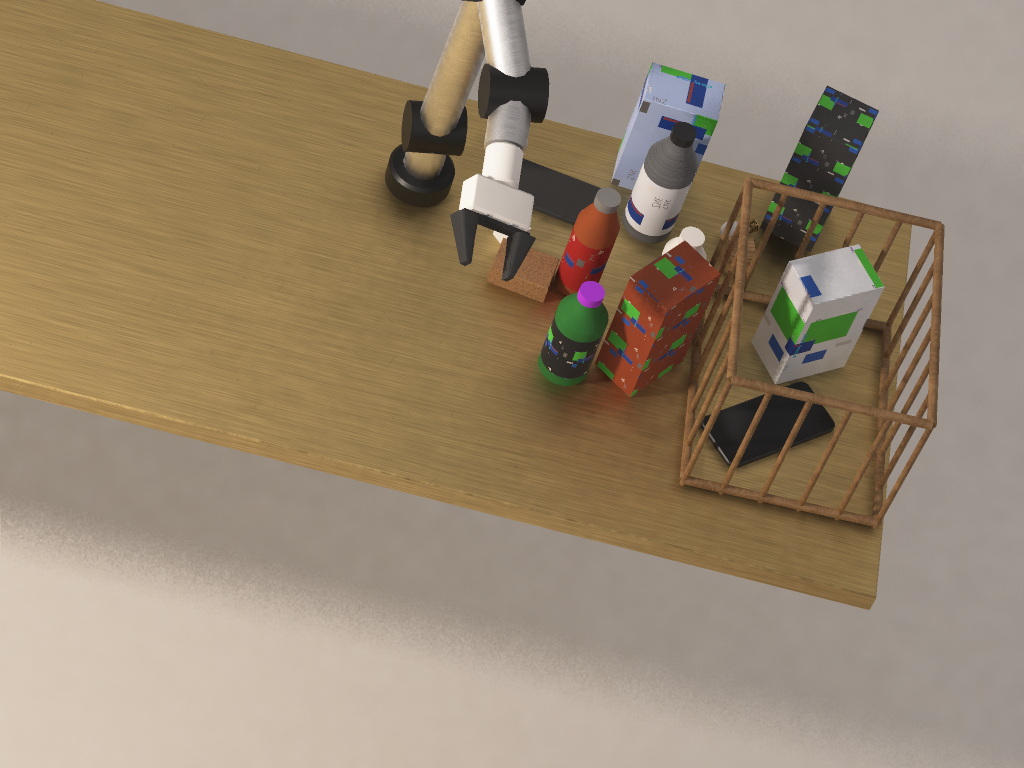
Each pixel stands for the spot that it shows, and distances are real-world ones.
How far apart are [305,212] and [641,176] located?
41.2 cm

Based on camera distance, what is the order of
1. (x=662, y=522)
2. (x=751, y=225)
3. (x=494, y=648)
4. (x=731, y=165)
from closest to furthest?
(x=662, y=522) < (x=751, y=225) < (x=494, y=648) < (x=731, y=165)

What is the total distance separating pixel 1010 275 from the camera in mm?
5336

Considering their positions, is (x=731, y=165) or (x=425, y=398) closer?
(x=425, y=398)

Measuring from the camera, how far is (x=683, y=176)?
4.027 m

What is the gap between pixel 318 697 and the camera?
4596mm

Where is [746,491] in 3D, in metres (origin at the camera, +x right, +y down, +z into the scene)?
(0.276, 0.126, 3.918)

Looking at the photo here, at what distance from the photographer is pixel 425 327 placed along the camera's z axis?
3.971 m

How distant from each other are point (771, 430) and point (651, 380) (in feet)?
0.510

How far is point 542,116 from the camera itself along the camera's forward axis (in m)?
3.749

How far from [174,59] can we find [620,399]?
0.708 metres

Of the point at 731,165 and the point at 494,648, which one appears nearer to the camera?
the point at 494,648

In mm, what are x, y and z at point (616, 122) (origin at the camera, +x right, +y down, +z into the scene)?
(168, -419, 5340)

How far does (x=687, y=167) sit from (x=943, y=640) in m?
1.153

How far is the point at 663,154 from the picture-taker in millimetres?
4019

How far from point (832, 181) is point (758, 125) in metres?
1.347

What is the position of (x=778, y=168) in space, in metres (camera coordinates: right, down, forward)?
(0.429, -0.347, 5.360)

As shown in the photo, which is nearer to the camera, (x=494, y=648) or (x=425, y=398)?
(x=425, y=398)

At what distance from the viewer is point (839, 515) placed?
3.930 m

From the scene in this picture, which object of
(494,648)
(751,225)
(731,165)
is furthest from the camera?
(731,165)

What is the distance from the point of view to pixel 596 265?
157.35 inches

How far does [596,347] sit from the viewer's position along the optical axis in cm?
392.4

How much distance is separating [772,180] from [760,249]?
9.07 inches
